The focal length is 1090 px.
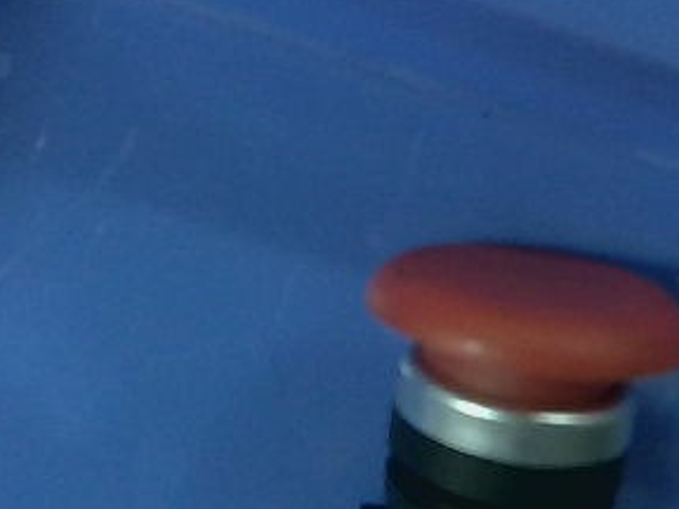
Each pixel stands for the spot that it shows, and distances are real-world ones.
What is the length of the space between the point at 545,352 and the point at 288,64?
52mm

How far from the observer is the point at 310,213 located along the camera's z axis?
0.151 meters

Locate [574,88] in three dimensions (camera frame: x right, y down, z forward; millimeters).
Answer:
(29, -20, 134)

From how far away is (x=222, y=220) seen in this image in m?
0.151

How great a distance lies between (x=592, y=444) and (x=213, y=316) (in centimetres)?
5.6

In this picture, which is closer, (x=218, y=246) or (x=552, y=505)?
(x=552, y=505)

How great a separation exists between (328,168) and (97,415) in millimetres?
49

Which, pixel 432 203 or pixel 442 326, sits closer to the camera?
pixel 442 326

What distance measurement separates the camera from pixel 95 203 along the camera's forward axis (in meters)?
0.151

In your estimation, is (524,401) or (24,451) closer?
(524,401)

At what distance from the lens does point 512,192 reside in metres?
0.150

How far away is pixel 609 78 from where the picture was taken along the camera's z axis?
129 mm

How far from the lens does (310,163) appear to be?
15.0cm

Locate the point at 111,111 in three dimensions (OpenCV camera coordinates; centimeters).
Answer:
(-3.1, -1.9, 14.9)

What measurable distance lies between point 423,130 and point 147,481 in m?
0.064

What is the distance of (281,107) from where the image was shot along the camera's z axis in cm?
14.8

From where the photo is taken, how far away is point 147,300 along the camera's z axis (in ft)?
0.505

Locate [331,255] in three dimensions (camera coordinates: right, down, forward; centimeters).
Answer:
(-0.1, 0.0, 15.2)

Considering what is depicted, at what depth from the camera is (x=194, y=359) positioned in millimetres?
155

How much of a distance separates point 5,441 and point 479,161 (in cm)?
7.9

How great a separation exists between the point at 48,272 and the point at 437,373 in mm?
59
